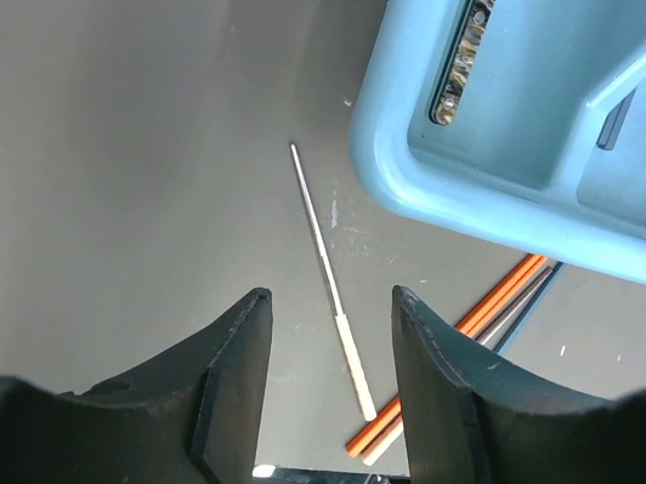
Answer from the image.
Comparing the point at (6, 283) with the point at (357, 317), the nearer to the camera is the point at (6, 283).
The range from the camera to the point at (528, 242) is 20.1 cm.
The point at (489, 200) and the point at (90, 135) are 17.9 cm apart.
From the camera's viewpoint, the farther of the point at (489, 200) and the point at (90, 135) is the point at (90, 135).
Measured from the camera, the closer of the point at (39, 211) and the point at (407, 178) is the point at (407, 178).
Measured in 3D, the distance from the point at (357, 317) to the point at (6, 283) is 18.5 cm.
